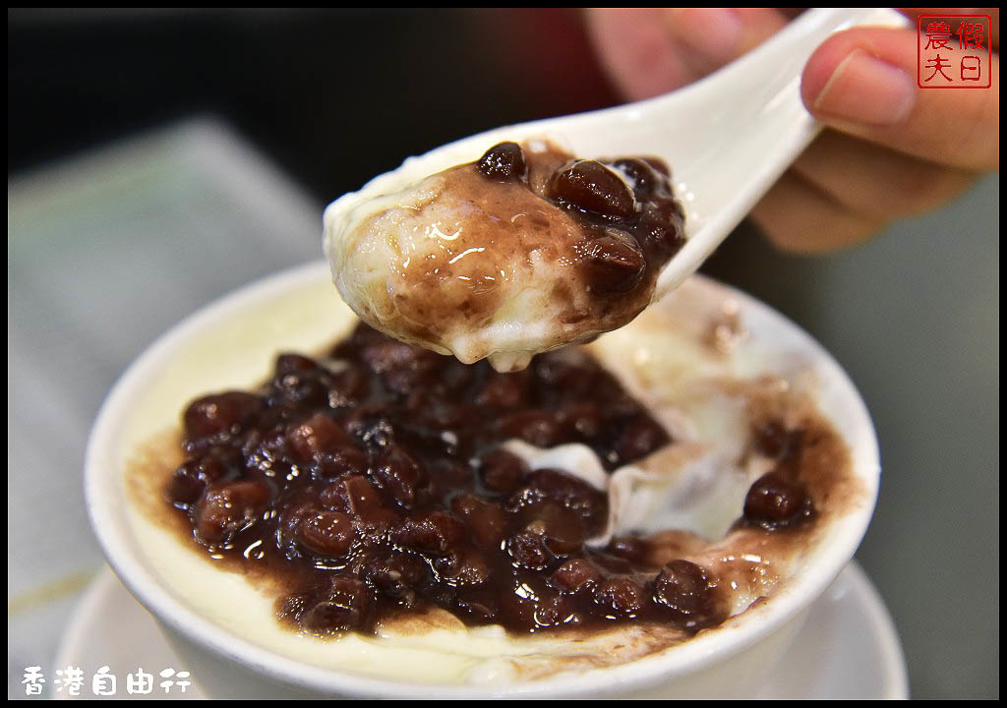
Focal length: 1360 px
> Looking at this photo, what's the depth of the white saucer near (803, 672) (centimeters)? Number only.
21.0
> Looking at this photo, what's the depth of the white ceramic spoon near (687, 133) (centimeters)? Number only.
21.0
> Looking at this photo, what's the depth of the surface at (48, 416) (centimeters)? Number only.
25.2
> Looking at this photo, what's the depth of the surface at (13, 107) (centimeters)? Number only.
31.2
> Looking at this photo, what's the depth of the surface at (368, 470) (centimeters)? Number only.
19.6
